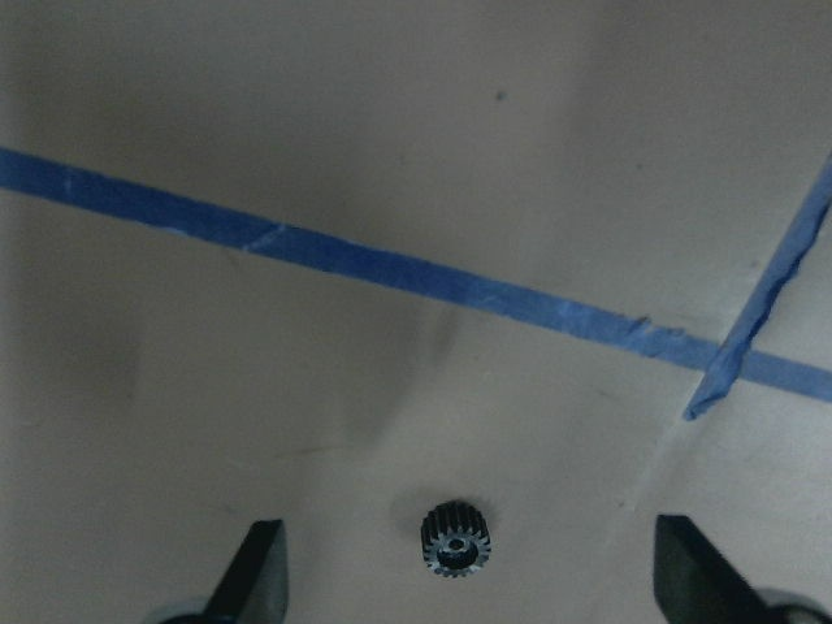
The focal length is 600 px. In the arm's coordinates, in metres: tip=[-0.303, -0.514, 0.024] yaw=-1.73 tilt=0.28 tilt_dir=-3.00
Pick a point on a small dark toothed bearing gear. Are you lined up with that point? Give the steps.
Small dark toothed bearing gear: pixel (455, 532)
Where the gripper would land: (451, 462)
Offset right in the image: about 0.000 m
Offset up in the image: about -0.019 m
Image right, in the arm's axes = (cos(yaw), sin(yaw)) = (cos(-1.73), sin(-1.73)) = (-0.159, -0.987)
Image up, in the arm's axes = (-sin(yaw), cos(yaw)) = (0.987, -0.159)
Move = offset right * image right + offset up * image up = 0.000 * (-0.159, -0.987) + (-0.019) * (0.987, -0.159) = (-0.019, 0.003) m
New position = tip + move = (-0.303, -0.514) + (-0.019, 0.003) = (-0.322, -0.511) m
Distance to move = sqrt((-0.019)^2 + 0.003^2) = 0.019 m
Lined up (within 0.02 m)? 0.019 < 0.02, so yes
